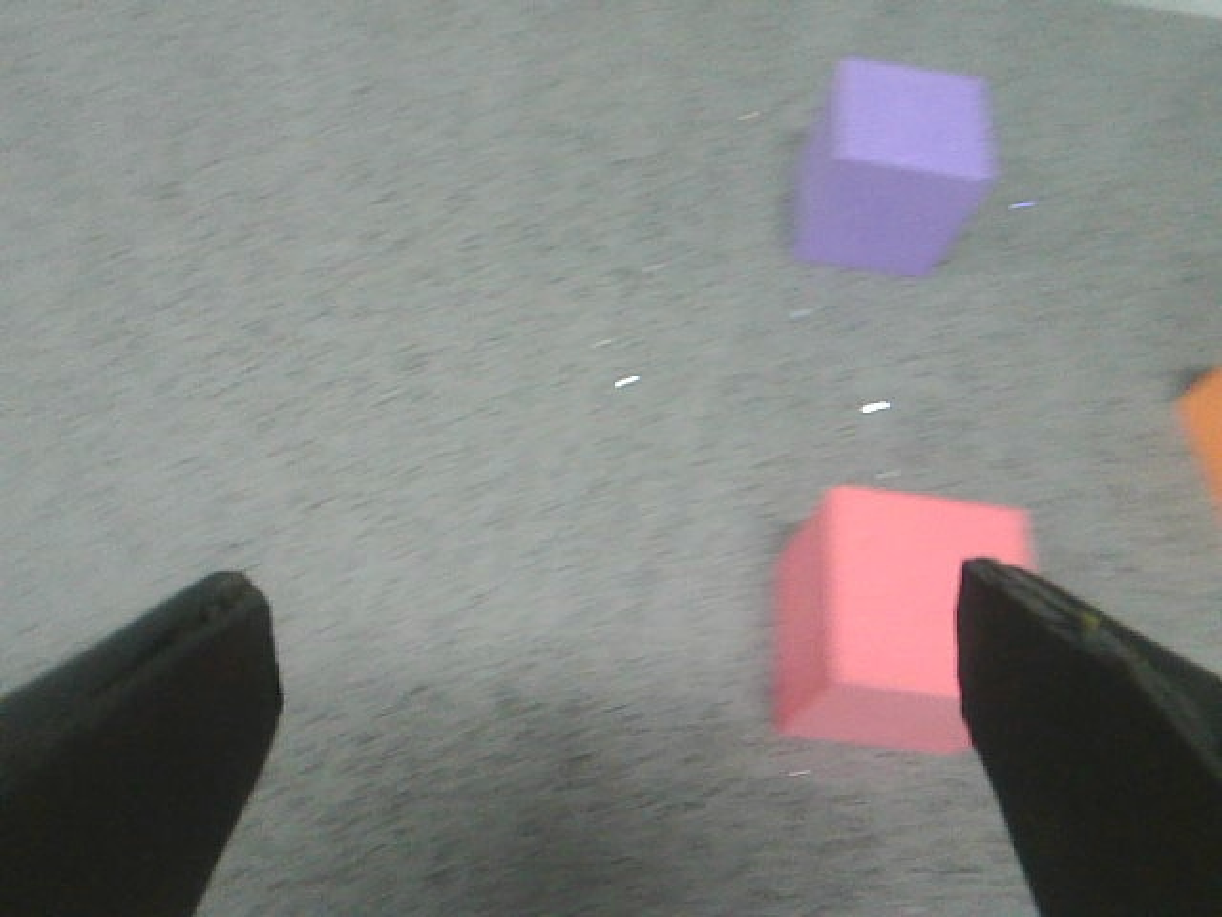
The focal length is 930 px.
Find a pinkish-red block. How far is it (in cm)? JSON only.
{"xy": [881, 612], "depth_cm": 26.6}
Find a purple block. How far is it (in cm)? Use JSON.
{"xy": [894, 165], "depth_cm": 36.5}
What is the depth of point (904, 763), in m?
0.304
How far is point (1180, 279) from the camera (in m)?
0.436
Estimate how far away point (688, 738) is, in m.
0.301
